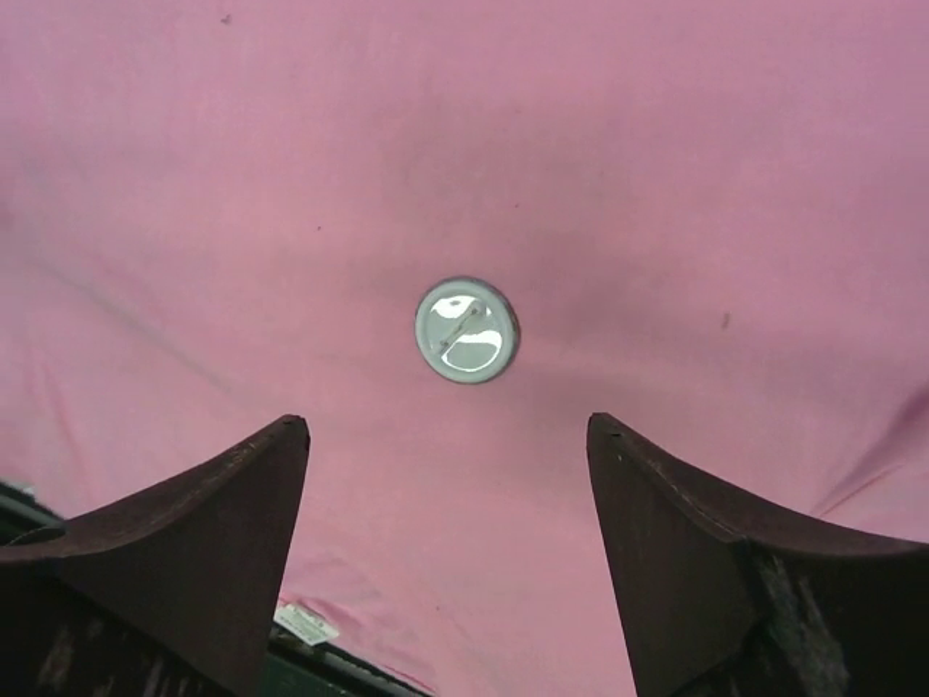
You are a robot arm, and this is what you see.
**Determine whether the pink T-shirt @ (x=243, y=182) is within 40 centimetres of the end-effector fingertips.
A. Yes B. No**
A

